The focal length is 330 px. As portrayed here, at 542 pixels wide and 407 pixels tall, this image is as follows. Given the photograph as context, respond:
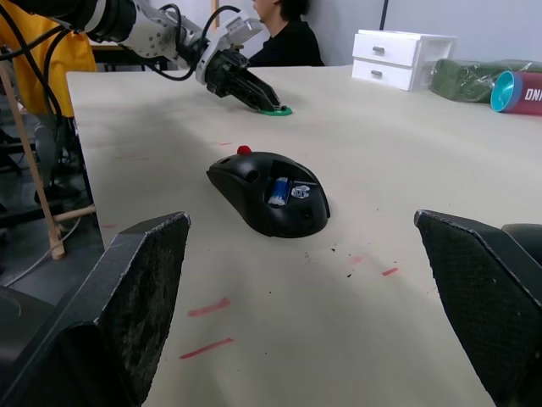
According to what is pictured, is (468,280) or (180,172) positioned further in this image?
(180,172)

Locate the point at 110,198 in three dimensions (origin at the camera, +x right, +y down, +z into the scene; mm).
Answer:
(-115, -2, 239)

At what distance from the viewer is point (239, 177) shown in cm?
22.7

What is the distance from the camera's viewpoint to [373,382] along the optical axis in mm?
121

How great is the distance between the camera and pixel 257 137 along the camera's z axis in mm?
365

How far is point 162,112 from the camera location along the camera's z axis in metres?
0.44

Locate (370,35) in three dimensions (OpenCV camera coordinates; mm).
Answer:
(225, -374, 748)

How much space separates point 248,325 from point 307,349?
0.03m

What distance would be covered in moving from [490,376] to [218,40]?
0.45 m

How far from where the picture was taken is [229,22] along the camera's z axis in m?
0.42

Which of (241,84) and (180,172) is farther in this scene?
(241,84)

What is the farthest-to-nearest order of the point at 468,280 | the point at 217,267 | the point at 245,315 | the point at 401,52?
the point at 401,52 > the point at 217,267 > the point at 245,315 > the point at 468,280

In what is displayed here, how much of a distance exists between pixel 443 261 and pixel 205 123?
0.36 m

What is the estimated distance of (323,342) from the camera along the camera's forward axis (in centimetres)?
13.7

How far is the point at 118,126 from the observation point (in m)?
0.38

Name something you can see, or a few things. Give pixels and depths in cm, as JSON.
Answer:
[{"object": "small blue battery", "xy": [279, 191], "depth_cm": 21.1}]

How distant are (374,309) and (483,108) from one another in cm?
58.7

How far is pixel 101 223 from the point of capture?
0.691 ft
